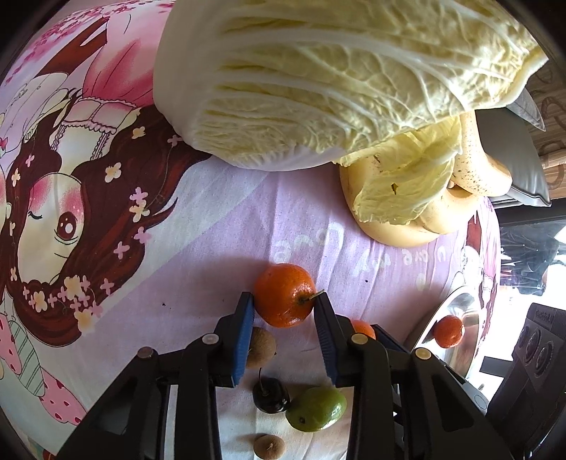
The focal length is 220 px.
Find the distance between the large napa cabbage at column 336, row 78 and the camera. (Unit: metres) About 0.035 m.
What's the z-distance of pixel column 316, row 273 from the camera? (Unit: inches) I'd estimate 5.7 in.
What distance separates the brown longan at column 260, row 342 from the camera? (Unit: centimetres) Around 11.3 cm.
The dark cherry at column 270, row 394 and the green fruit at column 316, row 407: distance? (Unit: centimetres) Around 3.3 cm, point to point.
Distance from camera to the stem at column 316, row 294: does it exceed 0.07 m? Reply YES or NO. YES
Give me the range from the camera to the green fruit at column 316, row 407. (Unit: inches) Depth: 4.4 in.
